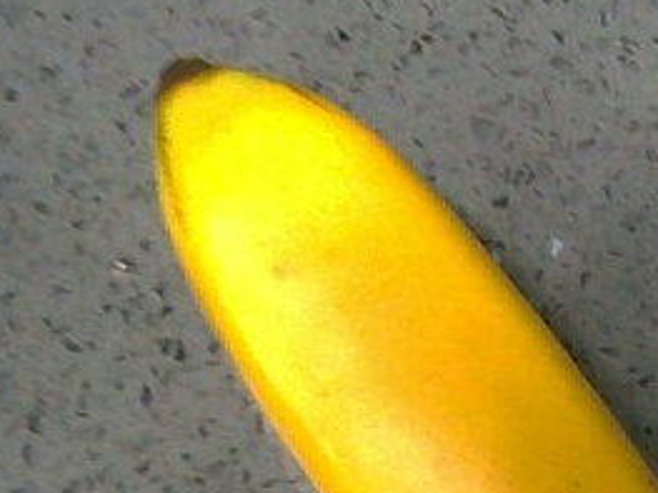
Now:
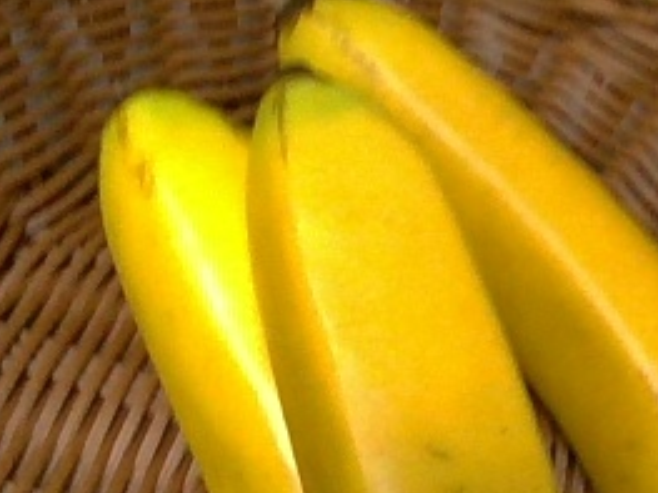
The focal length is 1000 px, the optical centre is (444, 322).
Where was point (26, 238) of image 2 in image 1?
out of view
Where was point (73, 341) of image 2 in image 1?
out of view
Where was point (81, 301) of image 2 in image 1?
out of view
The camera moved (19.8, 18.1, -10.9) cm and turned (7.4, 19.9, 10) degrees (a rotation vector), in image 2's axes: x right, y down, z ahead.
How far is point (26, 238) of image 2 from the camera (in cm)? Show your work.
Match in image 1: out of view, so can't triangulate
Depth by eye: about 21.8 cm
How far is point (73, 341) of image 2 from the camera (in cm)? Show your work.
Match in image 1: out of view, so can't triangulate
Depth by eye: about 21.4 cm
